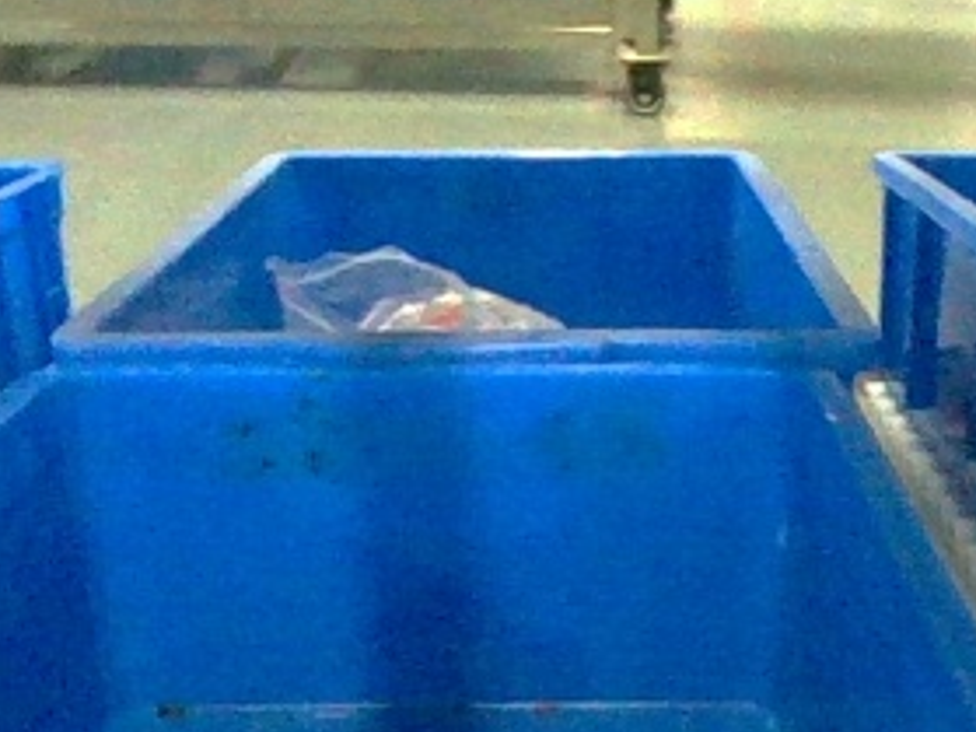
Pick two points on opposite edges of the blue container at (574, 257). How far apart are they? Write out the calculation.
Actual size ≈ 34.0 cm
Endpoints: (163, 252), (828, 261)
Size in the image = √((828 - 163)² + (261 - 252)²) = 665 px
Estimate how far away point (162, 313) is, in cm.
67.8
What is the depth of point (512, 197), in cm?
95.8
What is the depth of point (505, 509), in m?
0.585
